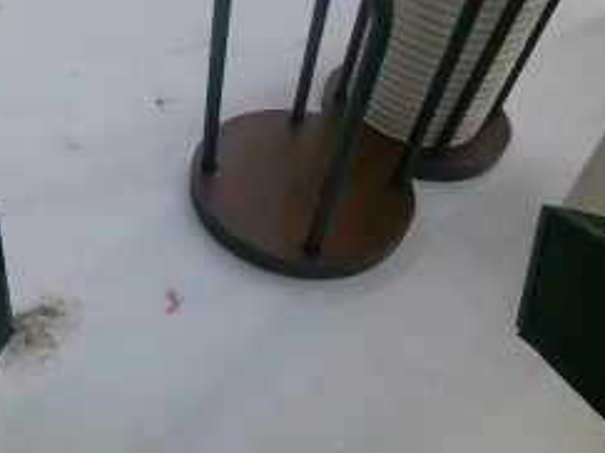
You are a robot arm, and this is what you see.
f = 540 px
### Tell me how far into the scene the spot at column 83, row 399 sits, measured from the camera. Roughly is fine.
~18 cm.

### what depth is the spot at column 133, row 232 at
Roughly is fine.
~23 cm.

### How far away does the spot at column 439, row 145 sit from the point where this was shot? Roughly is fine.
~29 cm.

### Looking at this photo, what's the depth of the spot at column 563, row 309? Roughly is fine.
~9 cm.

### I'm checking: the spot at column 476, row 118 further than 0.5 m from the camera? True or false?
False.

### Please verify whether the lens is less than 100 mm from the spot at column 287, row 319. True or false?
False.

